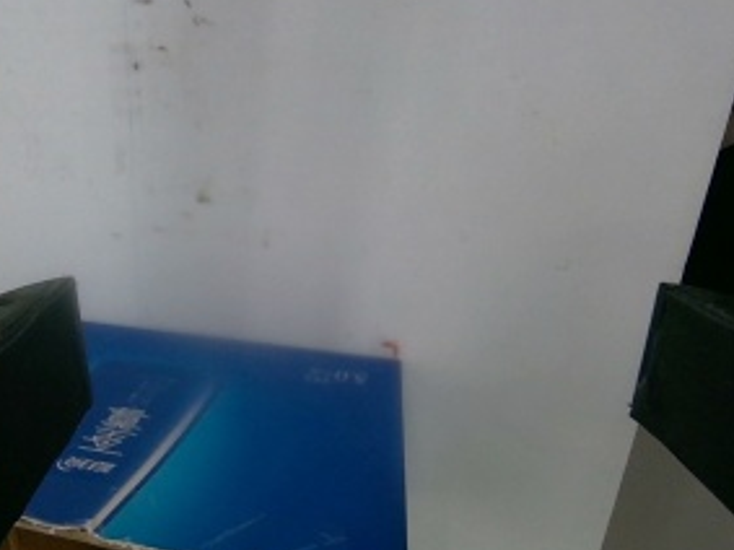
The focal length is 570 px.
> Please compare the point at [180, 450] and the point at [667, 14] and say which is nearer to the camera.
The point at [180, 450]
> Please compare the point at [346, 491] and the point at [590, 406] and say which is nearer to the camera.
The point at [346, 491]
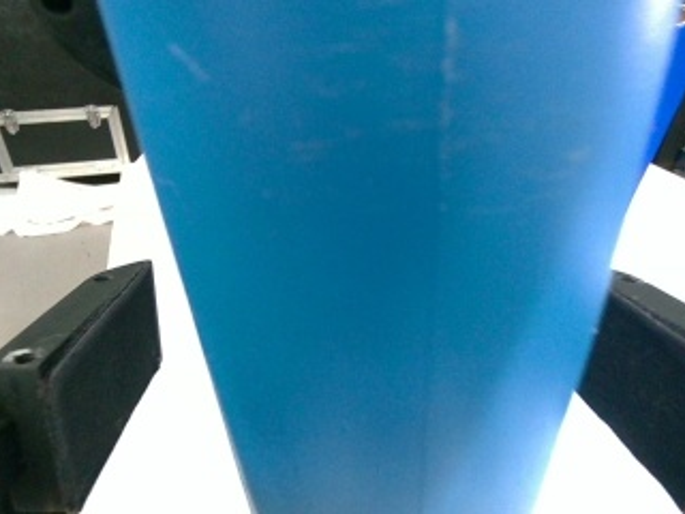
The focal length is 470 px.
> Please compare the point at [3, 110] and the point at [587, 455] and say which is nearer to the camera.
The point at [587, 455]
